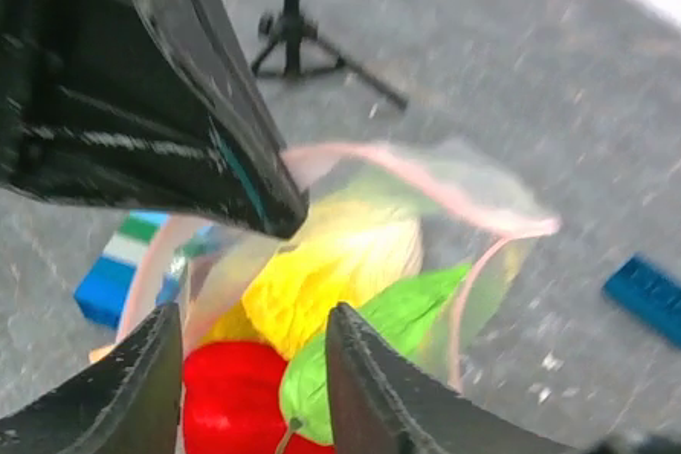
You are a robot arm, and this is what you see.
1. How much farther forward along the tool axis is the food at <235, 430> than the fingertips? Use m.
About 0.04 m along the axis.
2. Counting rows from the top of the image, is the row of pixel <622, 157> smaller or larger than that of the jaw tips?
The row number is smaller for pixel <622, 157>.
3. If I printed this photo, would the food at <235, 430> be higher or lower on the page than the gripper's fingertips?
The food at <235, 430> is lower in the photo.
